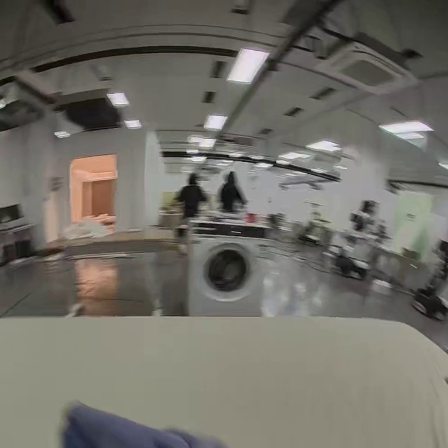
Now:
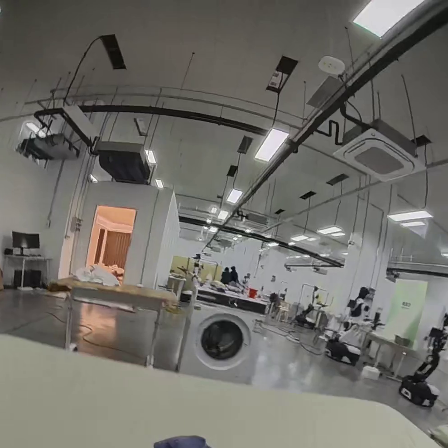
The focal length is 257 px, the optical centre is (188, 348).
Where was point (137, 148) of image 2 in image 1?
[101, 94]
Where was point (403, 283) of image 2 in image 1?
[406, 195]
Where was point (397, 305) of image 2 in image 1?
[401, 217]
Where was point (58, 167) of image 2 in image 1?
[24, 132]
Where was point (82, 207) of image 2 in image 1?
[57, 165]
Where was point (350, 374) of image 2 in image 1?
[361, 289]
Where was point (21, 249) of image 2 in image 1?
[4, 224]
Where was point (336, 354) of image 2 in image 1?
[343, 270]
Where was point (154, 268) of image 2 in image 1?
[144, 209]
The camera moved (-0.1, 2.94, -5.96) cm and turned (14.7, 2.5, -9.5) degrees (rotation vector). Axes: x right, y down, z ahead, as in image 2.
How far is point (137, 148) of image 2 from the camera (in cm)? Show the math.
Same point in image 1: (101, 94)
Lens distortion: too large to triangulate
Estimated depth ≈ 437.8 cm
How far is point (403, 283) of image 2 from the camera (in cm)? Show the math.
Same point in image 1: (406, 195)
Lens distortion: too large to triangulate
Estimated depth ≈ 429.8 cm
